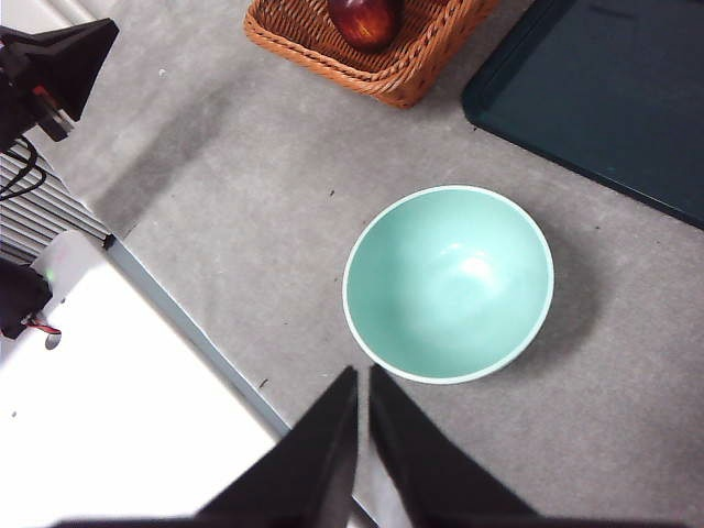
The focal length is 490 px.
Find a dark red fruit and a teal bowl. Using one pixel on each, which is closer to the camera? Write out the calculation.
Dark red fruit: pixel (363, 20), depth ≈ 39.7 cm
Teal bowl: pixel (448, 284), depth ≈ 33.6 cm
Depths: 33.6 < 39.7
Closer to the camera: teal bowl
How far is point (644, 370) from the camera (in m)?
0.275
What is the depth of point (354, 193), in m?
0.396
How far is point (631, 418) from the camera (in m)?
0.268
